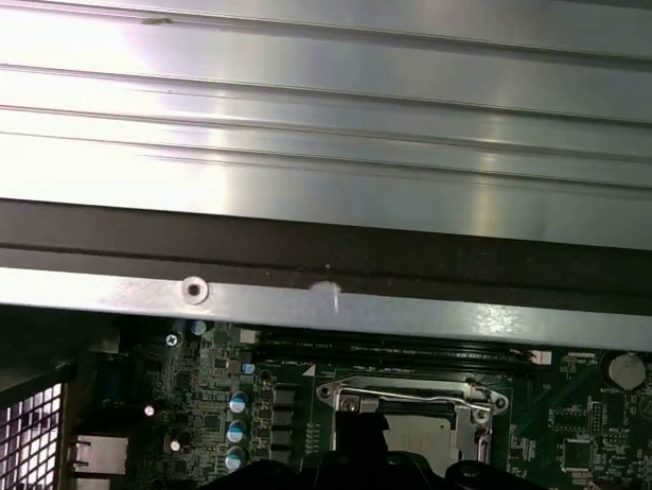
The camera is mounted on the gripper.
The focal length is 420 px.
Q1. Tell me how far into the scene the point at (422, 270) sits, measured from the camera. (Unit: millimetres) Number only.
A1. 74

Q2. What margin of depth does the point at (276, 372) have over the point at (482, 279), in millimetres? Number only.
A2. 145

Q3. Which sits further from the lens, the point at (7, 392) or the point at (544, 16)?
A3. point at (544, 16)

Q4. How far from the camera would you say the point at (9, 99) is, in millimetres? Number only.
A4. 234

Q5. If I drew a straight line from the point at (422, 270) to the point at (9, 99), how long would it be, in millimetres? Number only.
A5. 265

